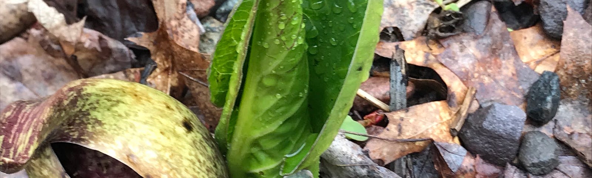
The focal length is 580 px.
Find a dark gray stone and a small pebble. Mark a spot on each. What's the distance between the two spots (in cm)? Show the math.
Dark gray stone: pixel (494, 132), depth: about 31.7 cm
Small pebble: pixel (543, 98), depth: about 33.7 cm
Gap across the image: about 4.0 cm
Depth gap = 33.7 - 31.7 = 2.0 cm
Straight-line distance = sqrt(gap across the image^2 + depth gap^2) = sqrt(4.0^2 + 2.0^2) = 4.5 cm
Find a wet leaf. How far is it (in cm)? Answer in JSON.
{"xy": [411, 129], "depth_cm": 33.0}
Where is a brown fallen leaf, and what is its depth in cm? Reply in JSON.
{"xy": [489, 63], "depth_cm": 36.1}
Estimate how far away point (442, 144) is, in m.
0.322
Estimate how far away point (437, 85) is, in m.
0.355
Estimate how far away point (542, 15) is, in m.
0.371
